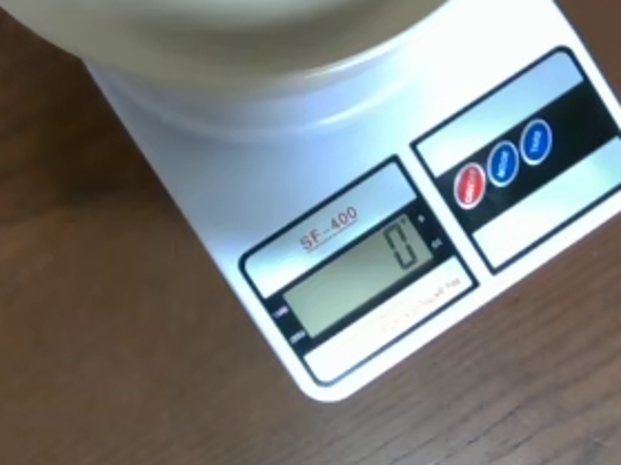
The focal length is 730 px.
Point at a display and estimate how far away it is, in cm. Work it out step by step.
Position in the image: (390, 254)
Opposite edges: (296, 317), (418, 235)
Apparent size = sqrt((418 - 296)**2 + (317 - 235)**2) = 147 px
Physical size ~ 5.2 cm
Distance from the camera = focal length * physical size / apparent size = 730 * 5.2 / 147 = 25.8 cm
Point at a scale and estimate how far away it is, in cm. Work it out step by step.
Position in the image: (446, 163)
Opposite edges: (203, 241), (558, 8)
Apparent size = sqrt((558 - 203)**2 + (241 - 8)**2) = 425 px
Physical size ~ 15.1 cm
Distance from the camera = focal length * physical size / apparent size = 730 * 15.1 / 425 = 25.9 cm
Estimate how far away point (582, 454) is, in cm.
26.8
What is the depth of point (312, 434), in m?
0.268
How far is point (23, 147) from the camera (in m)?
0.275
